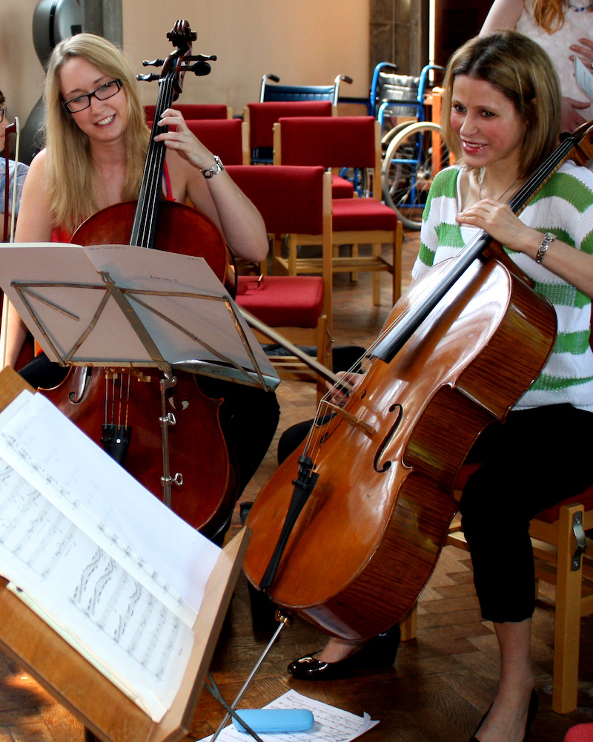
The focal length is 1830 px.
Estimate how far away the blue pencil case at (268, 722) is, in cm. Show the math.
Edge pixels: (232, 722), (313, 719)
True size ~ 13.9 cm
Size in the image = sqrt((313 - 232)**2 + (722 - 719)**2) = 81 px
Distance = focal length * true size / size in the image = 1830 * 13.9 / 81 = 314.0 cm
